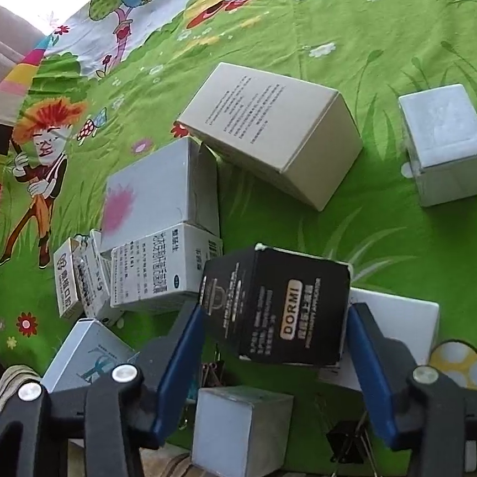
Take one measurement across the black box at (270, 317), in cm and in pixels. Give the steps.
Real span ≈ 3.6 cm
Edges: (264, 362), (281, 250)
Apparent span = √((281 - 264)² + (362 - 250)²) = 113 px
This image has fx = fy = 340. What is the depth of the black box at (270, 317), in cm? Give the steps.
Depth = focal length · real span / apparent span = 340 · 3.6 / 113 = 10.8 cm
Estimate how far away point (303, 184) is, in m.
0.17
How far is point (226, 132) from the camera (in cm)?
17.7
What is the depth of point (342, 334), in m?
0.11
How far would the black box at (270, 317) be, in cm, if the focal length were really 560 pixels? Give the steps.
Depth = focal length · real span / apparent span = 560 · 3.6 / 113 = 17.8 cm
